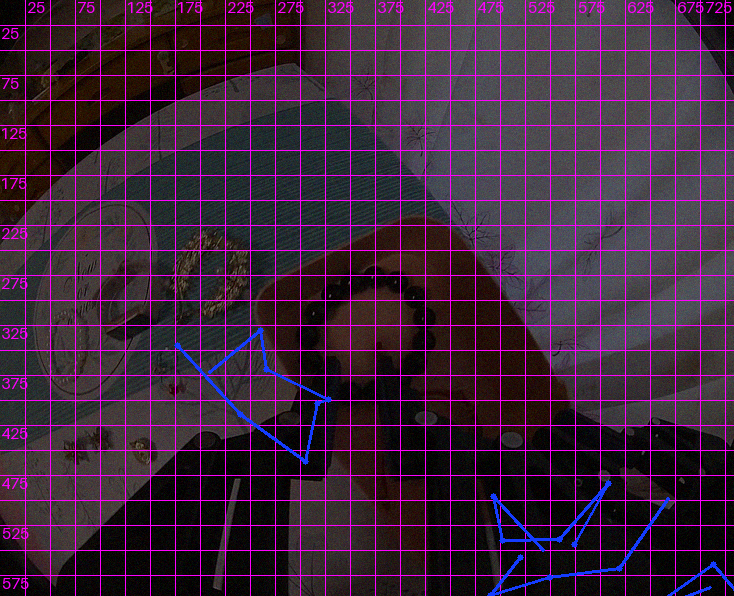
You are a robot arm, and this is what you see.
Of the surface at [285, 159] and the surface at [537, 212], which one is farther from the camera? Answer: surface at [537, 212]
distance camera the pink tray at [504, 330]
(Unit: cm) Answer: 16.6
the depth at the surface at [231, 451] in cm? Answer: 6.8
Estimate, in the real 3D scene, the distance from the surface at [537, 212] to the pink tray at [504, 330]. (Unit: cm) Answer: 20.7
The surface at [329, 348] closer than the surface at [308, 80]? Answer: yep
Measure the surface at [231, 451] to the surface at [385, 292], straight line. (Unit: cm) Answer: 14.6
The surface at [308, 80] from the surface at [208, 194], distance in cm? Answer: 22.9
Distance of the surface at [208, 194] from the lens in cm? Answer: 21.7
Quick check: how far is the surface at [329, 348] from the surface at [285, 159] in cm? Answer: 17.9
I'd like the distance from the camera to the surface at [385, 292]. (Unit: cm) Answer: 19.5
